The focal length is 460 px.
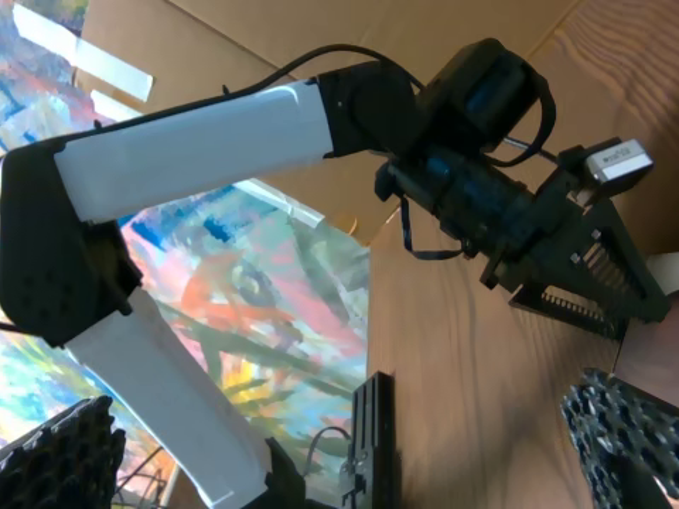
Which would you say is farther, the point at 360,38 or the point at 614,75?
the point at 360,38

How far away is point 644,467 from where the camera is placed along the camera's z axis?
0.066m

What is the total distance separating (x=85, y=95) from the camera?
2.531ft

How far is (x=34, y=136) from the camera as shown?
32.49 inches

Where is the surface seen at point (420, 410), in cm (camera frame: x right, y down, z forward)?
(9.0, 17.2, 51.0)

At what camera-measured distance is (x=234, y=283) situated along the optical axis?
105.6cm

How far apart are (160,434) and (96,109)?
2.147 ft

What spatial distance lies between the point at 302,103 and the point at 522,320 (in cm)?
28.6

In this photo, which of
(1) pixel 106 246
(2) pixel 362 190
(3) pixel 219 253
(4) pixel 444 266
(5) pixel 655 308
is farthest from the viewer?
(3) pixel 219 253

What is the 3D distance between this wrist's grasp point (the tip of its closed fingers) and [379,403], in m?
0.493

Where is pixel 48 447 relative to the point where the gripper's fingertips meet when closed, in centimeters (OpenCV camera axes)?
(-4.6, -0.1, -1.9)

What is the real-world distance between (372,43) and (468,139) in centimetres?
41.6

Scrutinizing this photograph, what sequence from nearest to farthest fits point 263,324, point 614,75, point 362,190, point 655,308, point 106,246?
point 655,308, point 106,246, point 614,75, point 362,190, point 263,324

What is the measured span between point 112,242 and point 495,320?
0.362 metres

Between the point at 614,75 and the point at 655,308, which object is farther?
the point at 614,75

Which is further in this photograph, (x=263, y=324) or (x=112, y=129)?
(x=263, y=324)

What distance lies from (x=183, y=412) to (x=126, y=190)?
0.174 meters

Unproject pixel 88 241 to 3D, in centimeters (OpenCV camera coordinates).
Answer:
(-16.4, -0.9, 29.4)

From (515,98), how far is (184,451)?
1.214ft

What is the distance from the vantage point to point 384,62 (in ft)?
1.035

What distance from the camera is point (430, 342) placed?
55.5cm

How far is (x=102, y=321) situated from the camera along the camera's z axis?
30.7 centimetres

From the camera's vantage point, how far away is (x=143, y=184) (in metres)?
0.297

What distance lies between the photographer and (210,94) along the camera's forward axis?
30.11 inches

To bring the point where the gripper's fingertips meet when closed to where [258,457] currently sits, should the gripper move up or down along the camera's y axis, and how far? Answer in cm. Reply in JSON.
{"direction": "down", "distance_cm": 14.2}

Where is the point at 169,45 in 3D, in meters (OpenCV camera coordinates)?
(-0.271, -0.333, 0.717)

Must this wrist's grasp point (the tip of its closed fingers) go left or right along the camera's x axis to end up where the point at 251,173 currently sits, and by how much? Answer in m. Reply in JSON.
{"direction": "left", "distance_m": 0.057}
